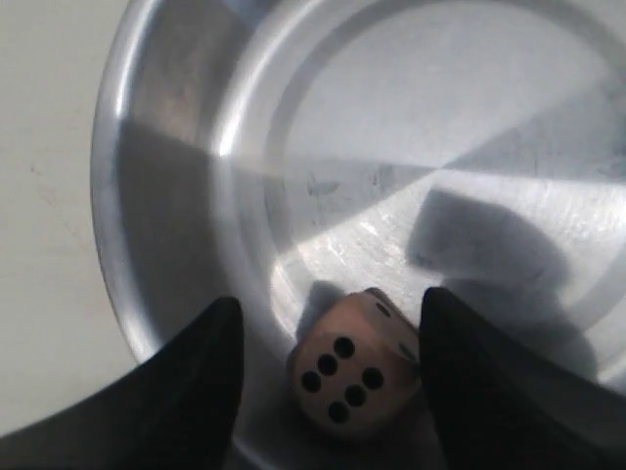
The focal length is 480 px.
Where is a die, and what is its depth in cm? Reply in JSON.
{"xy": [353, 367], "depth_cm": 11.6}
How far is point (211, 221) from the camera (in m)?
0.16
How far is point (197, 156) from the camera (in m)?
0.15
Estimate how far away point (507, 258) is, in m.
0.14
